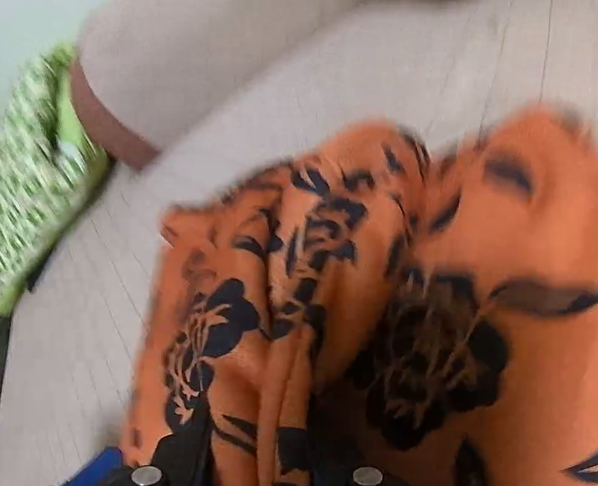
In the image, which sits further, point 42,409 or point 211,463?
point 42,409

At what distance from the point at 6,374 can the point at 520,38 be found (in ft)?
3.19

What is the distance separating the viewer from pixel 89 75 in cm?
47.5

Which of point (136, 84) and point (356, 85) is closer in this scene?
point (356, 85)

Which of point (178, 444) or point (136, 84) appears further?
point (136, 84)

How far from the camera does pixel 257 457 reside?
8.0 cm

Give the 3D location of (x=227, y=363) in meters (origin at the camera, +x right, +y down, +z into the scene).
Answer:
(-0.020, 0.034, 0.102)

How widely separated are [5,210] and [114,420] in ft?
1.69

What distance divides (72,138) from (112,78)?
5.63 inches

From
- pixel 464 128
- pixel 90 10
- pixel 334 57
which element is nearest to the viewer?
pixel 464 128

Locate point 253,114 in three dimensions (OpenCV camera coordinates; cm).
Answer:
(-4.3, -13.5, 38.3)

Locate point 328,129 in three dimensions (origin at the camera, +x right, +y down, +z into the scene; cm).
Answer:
(2.3, -8.5, 28.0)

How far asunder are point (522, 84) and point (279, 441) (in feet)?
0.73

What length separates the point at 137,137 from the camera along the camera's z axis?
0.52 m

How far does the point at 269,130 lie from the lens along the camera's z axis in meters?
0.34

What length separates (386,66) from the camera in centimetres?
27.5

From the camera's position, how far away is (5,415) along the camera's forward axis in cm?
52.1

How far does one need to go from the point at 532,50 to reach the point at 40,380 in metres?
0.67

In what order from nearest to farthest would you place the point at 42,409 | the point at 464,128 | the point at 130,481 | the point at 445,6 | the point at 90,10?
1. the point at 130,481
2. the point at 464,128
3. the point at 445,6
4. the point at 42,409
5. the point at 90,10

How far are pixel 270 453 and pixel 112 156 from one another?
2.135 ft

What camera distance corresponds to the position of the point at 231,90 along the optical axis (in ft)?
1.53

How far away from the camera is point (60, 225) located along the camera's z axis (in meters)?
0.58

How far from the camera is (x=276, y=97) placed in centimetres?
37.1
